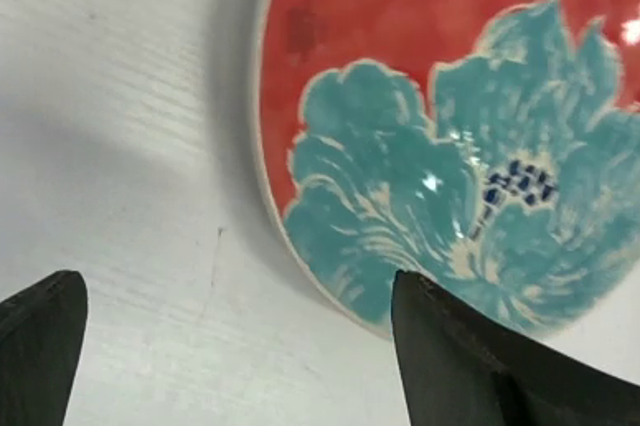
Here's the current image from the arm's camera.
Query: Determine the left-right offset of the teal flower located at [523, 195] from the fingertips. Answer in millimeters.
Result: Right by 118 millimeters
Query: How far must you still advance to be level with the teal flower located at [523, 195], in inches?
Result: 3.8 inches
